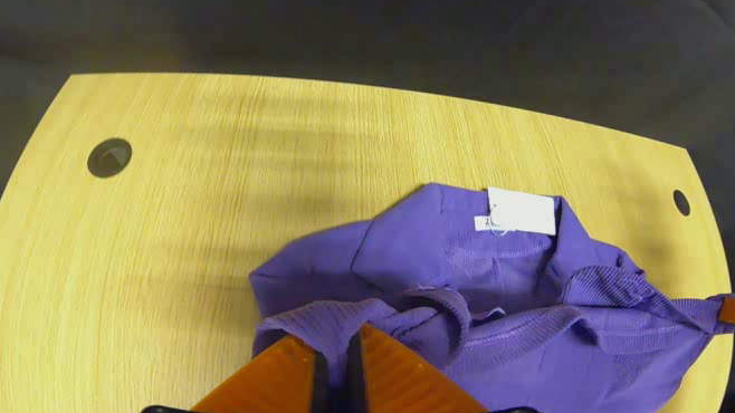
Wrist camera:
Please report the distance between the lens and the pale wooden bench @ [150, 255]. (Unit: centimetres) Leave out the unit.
32
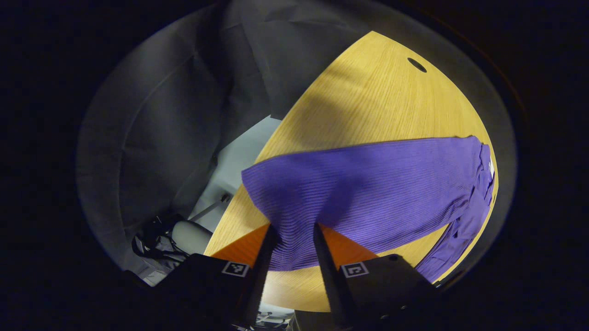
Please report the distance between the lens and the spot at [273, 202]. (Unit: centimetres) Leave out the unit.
13
